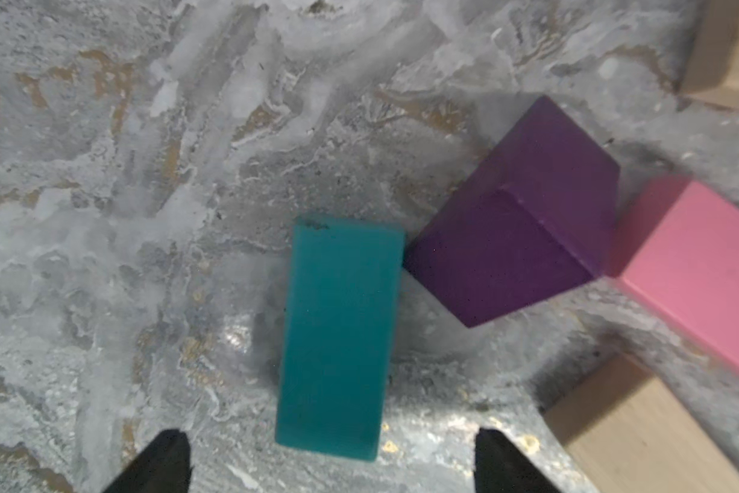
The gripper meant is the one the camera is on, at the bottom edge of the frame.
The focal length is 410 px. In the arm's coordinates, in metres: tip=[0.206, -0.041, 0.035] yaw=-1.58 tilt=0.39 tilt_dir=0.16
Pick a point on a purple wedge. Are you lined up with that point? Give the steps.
Purple wedge: at (514, 221)
Going straight down, the gripper lands at: (336, 418)
Gap right in the picture ≈ 0.041 m
Gap up in the picture ≈ 0.051 m
Picture right, in the arm's axes = (cos(yaw), sin(yaw)) = (cos(-1.58), sin(-1.58)) = (-0.009, -1.000)
Picture up, in the arm's axes = (-sin(yaw), cos(yaw)) = (1.000, -0.009)
Move = gap right × picture right + gap up × picture up = 0.041 × (-0.009, -1.000) + 0.051 × (1.000, -0.009) = (0.051, -0.041) m
Target = tip + move = (0.206, -0.041) + (0.051, -0.041) = (0.257, -0.082) m
Length of the move = √(0.051² + (-0.041)²) = 0.065 m
Lined up (within 0.02 m)? 0.065 ≥ 0.02, so no
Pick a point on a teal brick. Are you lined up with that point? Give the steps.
Teal brick: at (334, 333)
Going straight down, the gripper lands at: (336, 418)
Gap right in the picture ≈ 0.000 m
Gap up in the picture ≈ 0.023 m
Picture right, in the arm's axes = (cos(yaw), sin(yaw)) = (cos(-1.58), sin(-1.58)) = (-0.009, -1.000)
Picture up, in the arm's axes = (-sin(yaw), cos(yaw)) = (1.000, -0.009)
Move = gap right × picture right + gap up × picture up = 0.000 × (-0.009, -1.000) + 0.023 × (1.000, -0.009) = (0.023, 0.000) m
Target = tip + move = (0.206, -0.041) + (0.023, 0.000) = (0.229, -0.041) m
Length of the move = √(0.023² + 0.000²) = 0.023 m
Lined up (within 0.02 m)? 0.023 ≥ 0.02, so no
